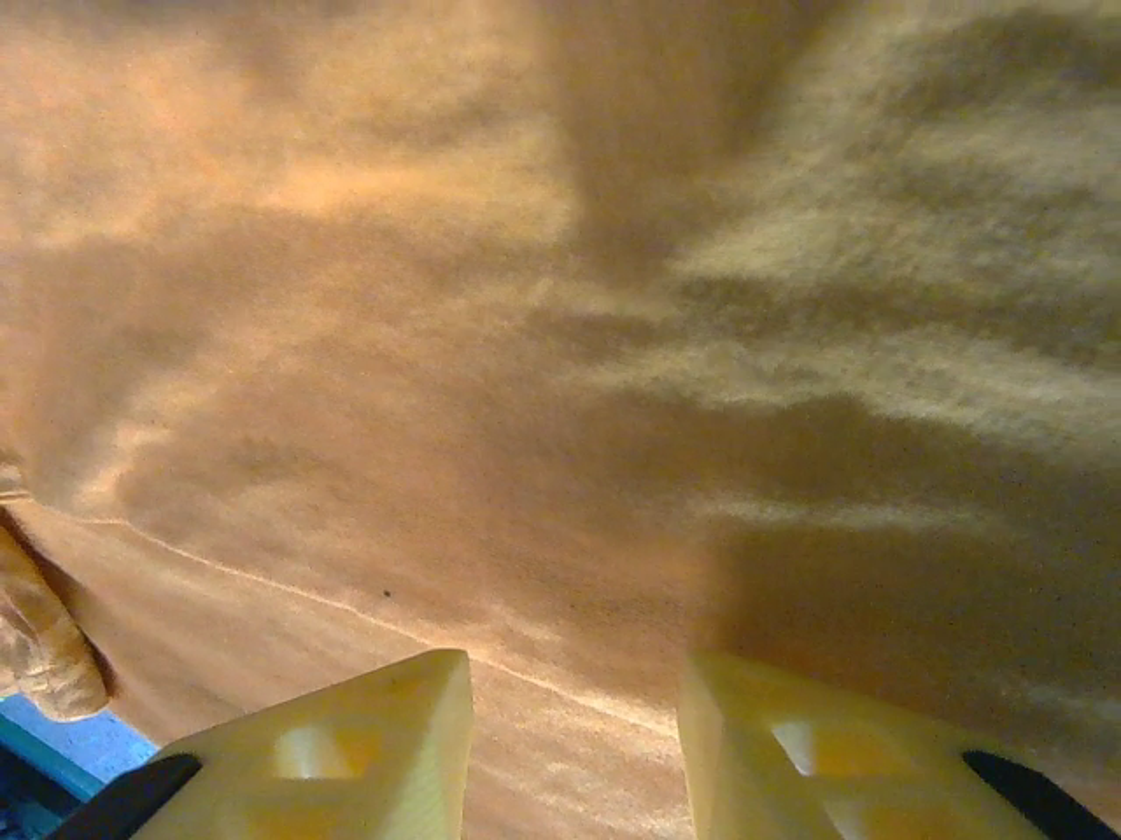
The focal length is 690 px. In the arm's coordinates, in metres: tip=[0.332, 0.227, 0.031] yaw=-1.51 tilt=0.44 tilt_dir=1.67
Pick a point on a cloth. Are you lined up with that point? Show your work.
Cloth: at (340, 420)
Where the gripper would land: (612, 614)
Offset right in the image ~ -0.050 m
Offset up in the image ~ 0.023 m
Image right, in the arm's axes = (cos(yaw), sin(yaw)) = (cos(-1.51), sin(-1.51)) = (0.061, -0.998)
Image up, in the arm's axes = (-sin(yaw), cos(yaw)) = (0.998, 0.061)
Move = offset right * image right + offset up * image up = -0.050 * (0.061, -0.998) + 0.023 * (0.998, 0.061) = (0.020, 0.051) m
New position = tip + move = (0.332, 0.227) + (0.020, 0.051) = (0.352, 0.278) m
Distance to move = sqrt(0.020**2 + 0.051**2) = 0.055 m
Lined up (within 0.02 m)? 0.055 >= 0.02, so no
